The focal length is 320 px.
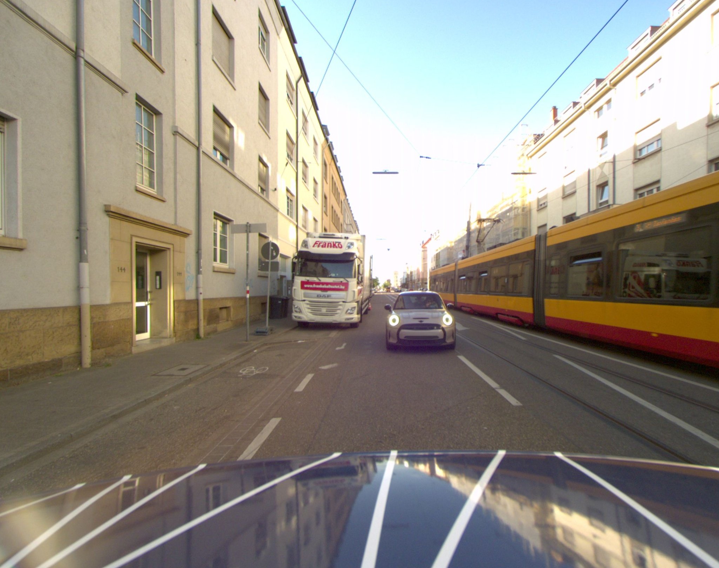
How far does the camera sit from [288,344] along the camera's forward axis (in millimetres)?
9396

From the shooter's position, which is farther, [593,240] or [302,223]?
[302,223]

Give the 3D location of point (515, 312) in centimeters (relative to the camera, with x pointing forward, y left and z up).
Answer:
(1122, -582, -104)

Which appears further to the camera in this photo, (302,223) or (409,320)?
(302,223)

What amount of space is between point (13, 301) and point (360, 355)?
232 inches

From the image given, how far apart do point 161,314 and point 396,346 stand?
5.83 meters

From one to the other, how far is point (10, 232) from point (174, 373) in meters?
3.09

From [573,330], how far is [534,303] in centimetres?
220

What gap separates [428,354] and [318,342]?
3.76 metres

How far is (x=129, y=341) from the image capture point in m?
7.24

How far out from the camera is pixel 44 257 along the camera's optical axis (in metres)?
5.62

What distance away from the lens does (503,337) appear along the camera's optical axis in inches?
384

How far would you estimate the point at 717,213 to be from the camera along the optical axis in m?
4.15

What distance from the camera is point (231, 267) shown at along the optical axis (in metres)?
12.0

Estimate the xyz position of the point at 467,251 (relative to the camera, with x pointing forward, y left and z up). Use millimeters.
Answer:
(43576, -15451, 4560)

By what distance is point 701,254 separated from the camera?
665 cm

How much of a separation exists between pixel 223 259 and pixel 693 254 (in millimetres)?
13711

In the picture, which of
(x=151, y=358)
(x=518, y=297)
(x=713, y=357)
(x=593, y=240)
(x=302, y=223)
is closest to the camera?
(x=713, y=357)

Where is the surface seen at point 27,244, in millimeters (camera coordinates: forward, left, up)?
(5377, 4886, 580)

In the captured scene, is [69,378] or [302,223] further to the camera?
[302,223]

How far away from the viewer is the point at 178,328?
878 centimetres

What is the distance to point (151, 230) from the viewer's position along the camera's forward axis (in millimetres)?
7833

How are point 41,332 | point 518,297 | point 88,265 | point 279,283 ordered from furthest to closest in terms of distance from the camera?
point 279,283, point 518,297, point 88,265, point 41,332
